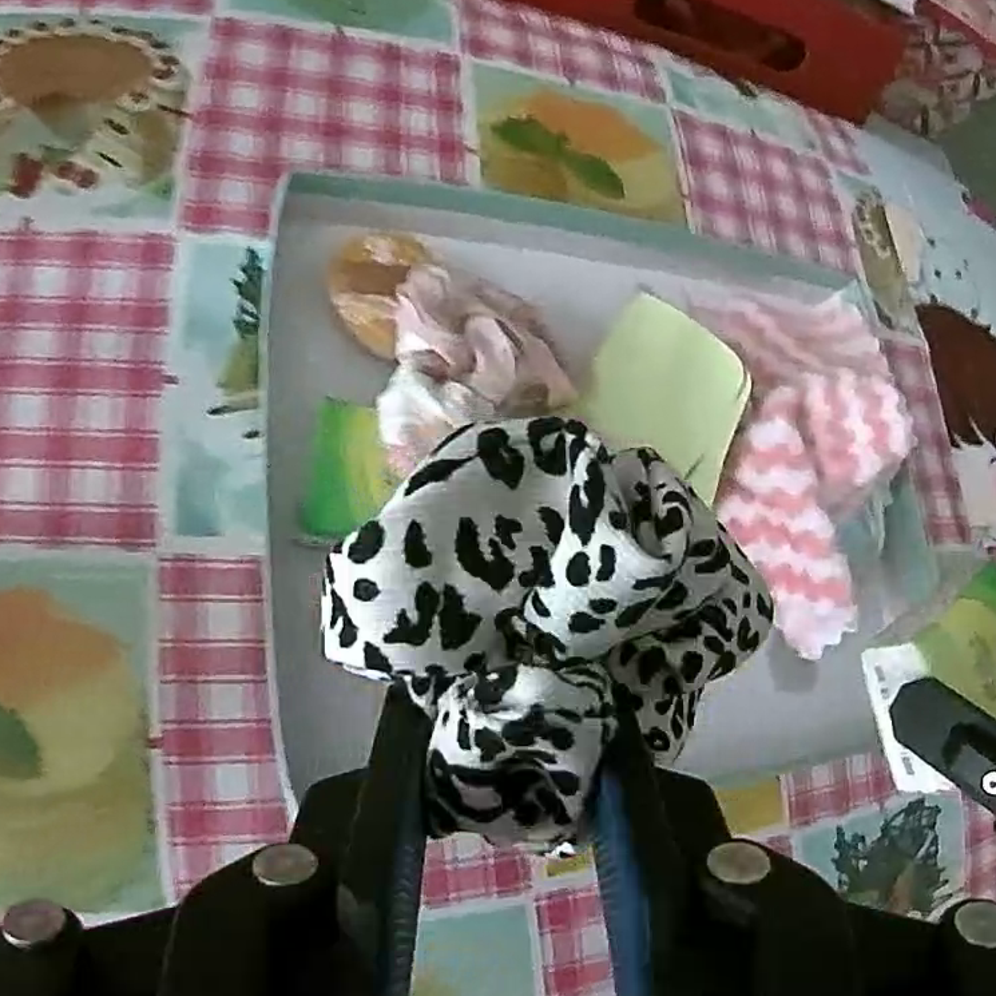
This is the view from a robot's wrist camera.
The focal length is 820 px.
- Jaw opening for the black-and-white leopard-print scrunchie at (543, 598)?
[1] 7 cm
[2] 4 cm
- [2]
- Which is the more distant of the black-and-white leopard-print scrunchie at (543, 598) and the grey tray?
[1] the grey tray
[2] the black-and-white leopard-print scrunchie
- [1]
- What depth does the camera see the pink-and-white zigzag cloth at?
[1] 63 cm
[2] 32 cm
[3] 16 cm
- [2]
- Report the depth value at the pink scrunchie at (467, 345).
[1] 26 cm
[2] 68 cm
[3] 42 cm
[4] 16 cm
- [1]
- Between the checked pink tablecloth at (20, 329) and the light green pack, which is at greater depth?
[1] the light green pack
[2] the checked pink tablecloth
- [1]
